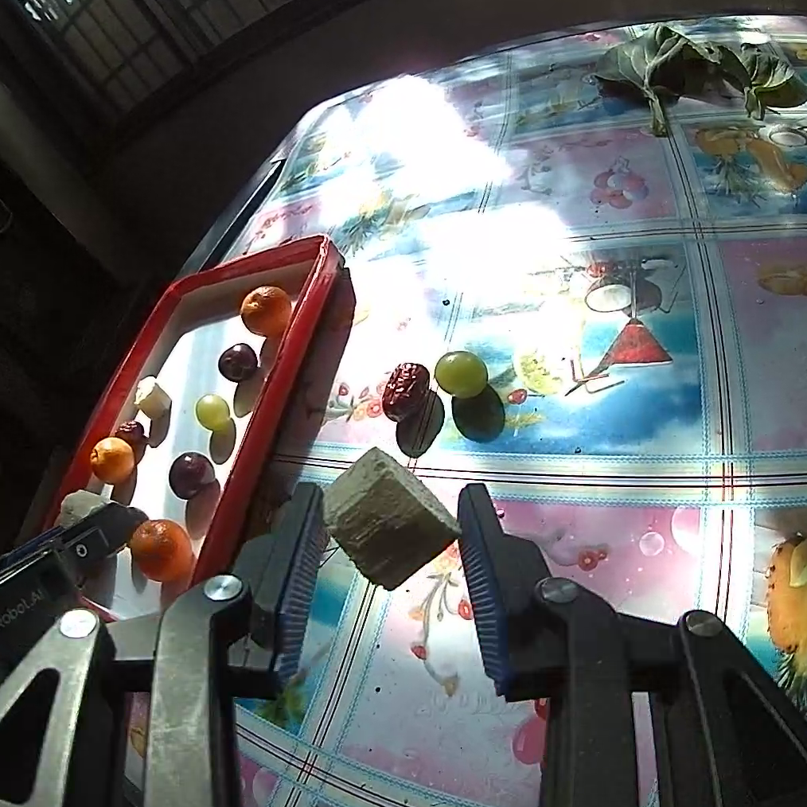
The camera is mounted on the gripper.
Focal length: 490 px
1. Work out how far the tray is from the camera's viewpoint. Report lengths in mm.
430
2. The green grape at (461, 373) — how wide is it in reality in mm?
25
